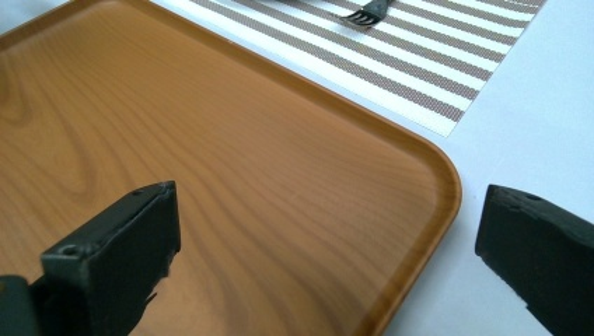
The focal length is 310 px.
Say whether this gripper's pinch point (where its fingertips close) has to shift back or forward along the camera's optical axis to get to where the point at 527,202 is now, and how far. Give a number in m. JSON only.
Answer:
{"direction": "back", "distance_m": 0.036}

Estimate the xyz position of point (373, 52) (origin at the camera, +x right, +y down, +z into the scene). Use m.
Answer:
(0.059, -0.088, 0.232)

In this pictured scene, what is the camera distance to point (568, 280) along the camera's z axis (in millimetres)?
65

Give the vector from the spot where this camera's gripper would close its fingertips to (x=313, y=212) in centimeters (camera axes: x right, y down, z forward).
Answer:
(0.0, 1.7, 4.9)

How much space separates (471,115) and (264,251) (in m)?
0.152

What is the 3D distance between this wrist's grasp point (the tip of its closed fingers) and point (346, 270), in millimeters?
54

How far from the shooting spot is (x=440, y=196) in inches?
6.23

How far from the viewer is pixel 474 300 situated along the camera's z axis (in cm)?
13.4

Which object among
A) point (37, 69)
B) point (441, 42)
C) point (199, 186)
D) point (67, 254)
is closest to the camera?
point (67, 254)

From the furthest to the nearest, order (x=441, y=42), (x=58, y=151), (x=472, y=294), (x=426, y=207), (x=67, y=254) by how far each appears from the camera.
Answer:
(x=441, y=42) → (x=58, y=151) → (x=426, y=207) → (x=472, y=294) → (x=67, y=254)

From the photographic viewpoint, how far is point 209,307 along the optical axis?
0.461 feet

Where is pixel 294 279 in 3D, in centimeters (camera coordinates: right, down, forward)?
(-0.1, 5.3, 14.3)

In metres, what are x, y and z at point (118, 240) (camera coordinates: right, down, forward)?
(-0.036, 0.015, 0.062)

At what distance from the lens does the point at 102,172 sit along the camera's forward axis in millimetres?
189

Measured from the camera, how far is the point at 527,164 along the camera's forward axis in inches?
6.66

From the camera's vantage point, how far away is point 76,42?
0.272m

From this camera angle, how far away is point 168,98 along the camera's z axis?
220mm

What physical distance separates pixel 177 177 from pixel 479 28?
249mm

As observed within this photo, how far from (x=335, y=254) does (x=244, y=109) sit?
114 millimetres

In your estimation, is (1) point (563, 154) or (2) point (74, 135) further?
(2) point (74, 135)

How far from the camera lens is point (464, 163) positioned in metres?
0.174

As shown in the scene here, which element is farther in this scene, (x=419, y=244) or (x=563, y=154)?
(x=563, y=154)

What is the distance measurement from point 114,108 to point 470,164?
24.0 cm

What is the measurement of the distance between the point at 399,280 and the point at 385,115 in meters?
0.105

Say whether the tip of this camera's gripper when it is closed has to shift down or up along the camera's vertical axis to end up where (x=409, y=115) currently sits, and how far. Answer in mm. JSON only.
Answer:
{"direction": "up", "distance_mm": 40}

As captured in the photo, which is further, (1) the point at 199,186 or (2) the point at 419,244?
(1) the point at 199,186

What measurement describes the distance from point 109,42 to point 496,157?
1.026 ft
